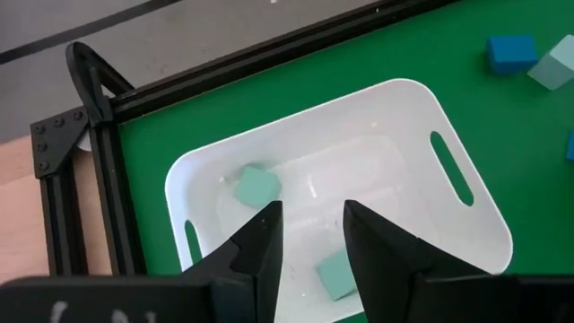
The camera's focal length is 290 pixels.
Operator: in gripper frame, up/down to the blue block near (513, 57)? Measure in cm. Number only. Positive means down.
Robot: -5.7
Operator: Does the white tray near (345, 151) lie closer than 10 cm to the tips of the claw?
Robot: nope
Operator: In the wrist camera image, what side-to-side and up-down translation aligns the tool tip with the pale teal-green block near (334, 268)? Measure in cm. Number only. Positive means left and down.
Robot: (-2.7, 11.0)
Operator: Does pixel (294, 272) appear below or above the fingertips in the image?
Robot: below
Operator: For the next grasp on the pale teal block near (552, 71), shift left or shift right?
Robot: right
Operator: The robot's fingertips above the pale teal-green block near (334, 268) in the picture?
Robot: yep
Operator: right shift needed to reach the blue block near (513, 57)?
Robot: yep
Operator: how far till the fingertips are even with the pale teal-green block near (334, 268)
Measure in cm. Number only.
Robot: 10.2
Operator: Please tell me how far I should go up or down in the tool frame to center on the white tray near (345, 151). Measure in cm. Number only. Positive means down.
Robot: 2.9
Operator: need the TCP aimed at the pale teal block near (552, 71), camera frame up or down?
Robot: up
